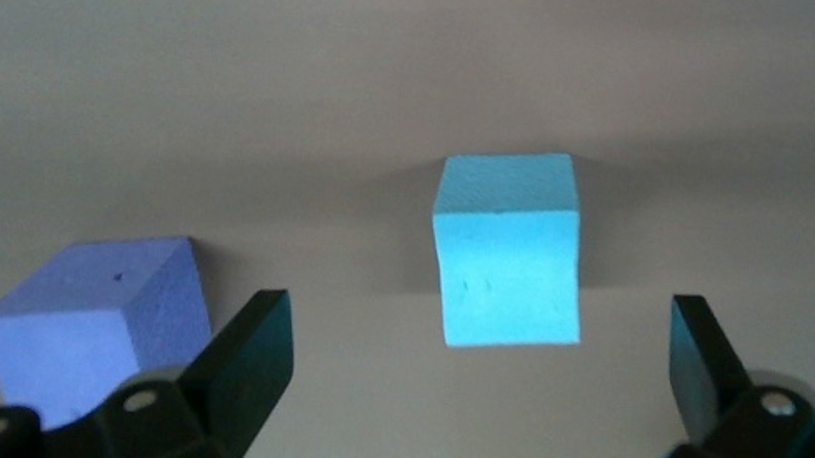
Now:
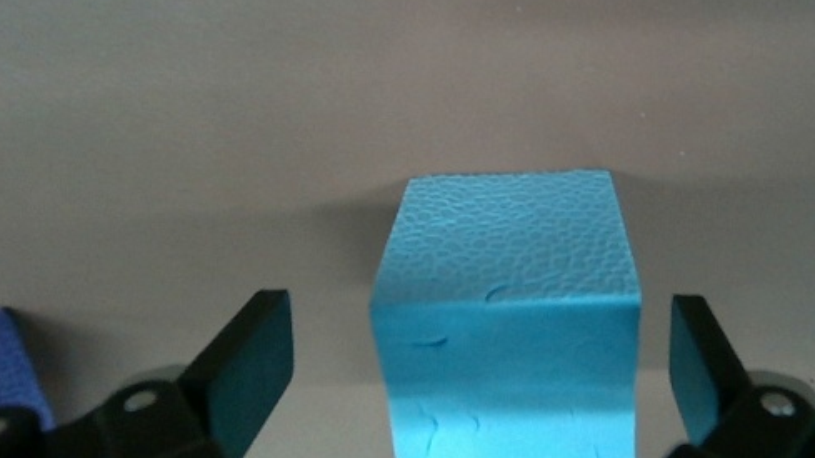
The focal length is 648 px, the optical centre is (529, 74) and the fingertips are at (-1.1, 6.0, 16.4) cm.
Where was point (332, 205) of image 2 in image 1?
[399, 172]
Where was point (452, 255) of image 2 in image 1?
[476, 195]
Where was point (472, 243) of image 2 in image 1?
[487, 190]
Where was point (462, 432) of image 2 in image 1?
[481, 291]
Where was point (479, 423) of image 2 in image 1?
[490, 286]
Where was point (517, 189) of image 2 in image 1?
[513, 162]
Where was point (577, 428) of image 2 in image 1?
[544, 291]
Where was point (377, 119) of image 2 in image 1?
[429, 118]
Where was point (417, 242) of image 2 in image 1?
[456, 188]
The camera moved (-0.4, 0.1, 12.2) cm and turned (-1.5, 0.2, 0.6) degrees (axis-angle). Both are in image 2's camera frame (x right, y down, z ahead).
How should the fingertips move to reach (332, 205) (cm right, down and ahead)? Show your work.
In image 1: (399, 172)
Lens distortion: small
Without the rotation = (399, 172) rotated by (1.5, -0.2, -0.6) degrees = (398, 156)
Disparity in x = 398 - 332 = 66 px
Pixels from centre = 398 - 529 = -131 px
Depth = (focal length * move right - pixels from centre * move ahead) / disparity = (648 * (-0.4) - (-131) * 12.2) / 66 = (-259.2 - (-1598.2)) / 66 = 1339 / 66 = 20.3 cm
Right of the camera = (x - centre x) * depth / focal length = (332 - 529) * 20.3 / 648 = -6.2 cm
Down from the camera = (y - centre y) * depth / focal length = (205 - 74) * 20.3 / 648 = 4.1 cm
From the fingertips = (right, down, depth) - fingertips = (-6.2, 4.1, 20.3) - (-1.1, 6.0, 16.4) = (-5.1, -1.9, 3.9) cm
Between the fingers? no
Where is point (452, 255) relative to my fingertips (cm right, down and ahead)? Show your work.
In image 1: (476, 195)
Lens distortion: small
Without the rotation = (476, 195) rotated by (1.5, -0.2, -0.6) degrees = (475, 178)
Disparity in y = 178 - 255 = -77 px
Pixels from centre = 178 - 74 = 104 px
Depth = (focal length * move down - pixels from centre * move ahead) / disparity = (648 * 0.1 - 104 * 12.2) / (-77) = (64.8 - 1268.8) / (-77) = -1204 / (-77) = 15.6 cm
Right of the camera = (x - centre x) * depth / focal length = (452 - 529) * 15.6 / 648 = -1.9 cm
Down from the camera = (y - centre y) * depth / focal length = (255 - 74) * 15.6 / 648 = 4.4 cm
From the fingertips = (right, down, depth) - fingertips = (-1.9, 4.4, 15.6) - (-1.1, 6.0, 16.4) = (-0.8, -1.6, -0.8) cm
Between the fingers? maybe
